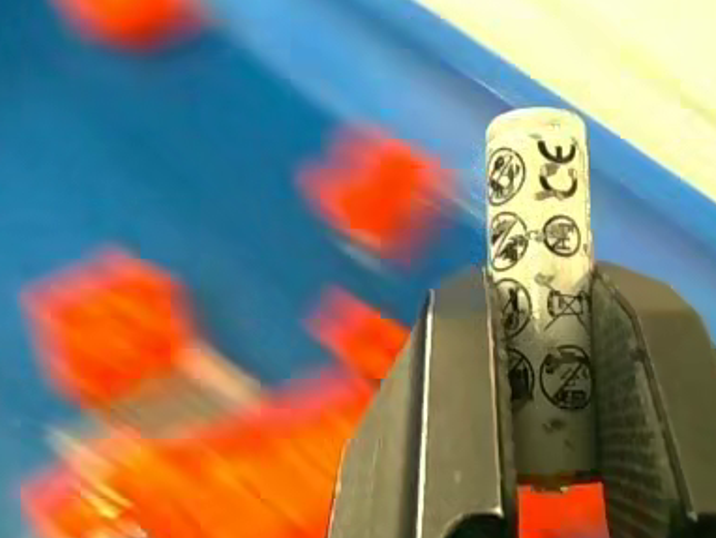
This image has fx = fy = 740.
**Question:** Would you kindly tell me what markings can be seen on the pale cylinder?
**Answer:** It has a black CE mark and several black warning symbols, most of them in circles.

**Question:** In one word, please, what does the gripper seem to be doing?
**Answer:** Grasping

**Question:** What's the depth of the silver-grey battery at x=538, y=291 in this frame?
**Answer:** The distance between the camera and the silver-grey battery at x=538, y=291 comes out to 8.9 centimetres.

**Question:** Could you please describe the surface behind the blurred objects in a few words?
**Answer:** A smooth blue surface

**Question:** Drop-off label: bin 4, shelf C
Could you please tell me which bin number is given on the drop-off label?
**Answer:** The label gives bin 4.

**Question:** How far back from the lens is the spot at x=152, y=512?
**Answer:** As far as I can tell, the spot at x=152, y=512 is 17.8 centimetres from the camera.

